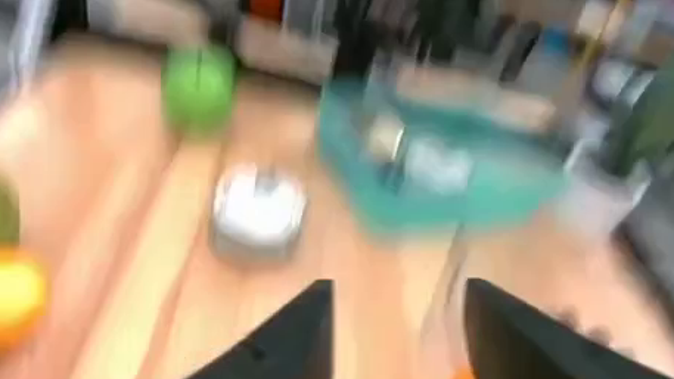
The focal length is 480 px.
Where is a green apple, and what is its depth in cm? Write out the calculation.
Location: (199, 68)
Endpoints: (162, 89), (233, 89)
Span in the image = 233 - 162 = 71 px
Actual span ≈ 7.3 cm
Depth = focal length × actual span / span in the image = 480 × 7.3 / 71 = 49.4 cm
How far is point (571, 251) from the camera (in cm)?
56.1
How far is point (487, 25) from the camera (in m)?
0.444
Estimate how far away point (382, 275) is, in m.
0.448
